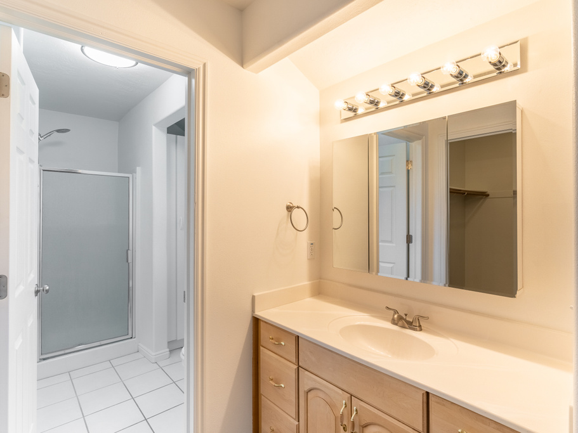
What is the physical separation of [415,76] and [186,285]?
4.71 feet

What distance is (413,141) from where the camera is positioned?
1399 millimetres

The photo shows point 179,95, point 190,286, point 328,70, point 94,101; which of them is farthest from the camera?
point 94,101

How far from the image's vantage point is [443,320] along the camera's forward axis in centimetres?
136

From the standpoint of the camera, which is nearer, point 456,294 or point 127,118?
point 456,294

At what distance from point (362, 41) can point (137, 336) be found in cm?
309

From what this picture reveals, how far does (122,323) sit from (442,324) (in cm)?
282

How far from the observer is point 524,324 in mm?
1137

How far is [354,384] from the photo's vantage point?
112cm

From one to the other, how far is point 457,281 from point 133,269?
282cm

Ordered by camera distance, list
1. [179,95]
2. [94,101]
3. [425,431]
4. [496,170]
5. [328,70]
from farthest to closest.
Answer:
[94,101]
[179,95]
[328,70]
[496,170]
[425,431]

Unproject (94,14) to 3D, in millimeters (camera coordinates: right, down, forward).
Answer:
(-716, -742, 1099)

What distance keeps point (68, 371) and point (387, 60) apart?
3.33 m

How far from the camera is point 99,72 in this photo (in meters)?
2.21

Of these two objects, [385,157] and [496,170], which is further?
[385,157]

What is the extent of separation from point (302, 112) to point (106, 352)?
8.86 ft

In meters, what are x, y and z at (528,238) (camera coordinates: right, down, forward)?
(0.91, 0.08, 1.14)

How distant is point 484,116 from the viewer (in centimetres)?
119

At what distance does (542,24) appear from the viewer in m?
1.10

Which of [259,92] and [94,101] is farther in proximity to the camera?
[94,101]

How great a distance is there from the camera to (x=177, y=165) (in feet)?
9.56

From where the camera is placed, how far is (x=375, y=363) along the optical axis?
1035mm

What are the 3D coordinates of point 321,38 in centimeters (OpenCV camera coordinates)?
(17, -94, 158)
